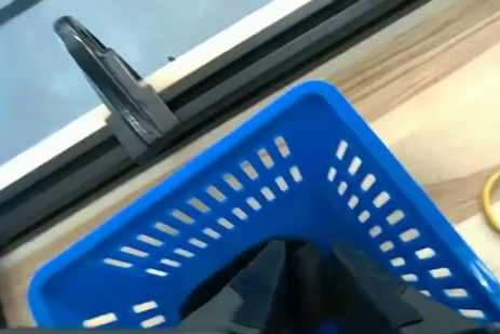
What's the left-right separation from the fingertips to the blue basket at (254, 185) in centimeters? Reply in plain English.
Roughly 1.9cm to the left.
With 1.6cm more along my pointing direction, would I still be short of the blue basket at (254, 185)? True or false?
True
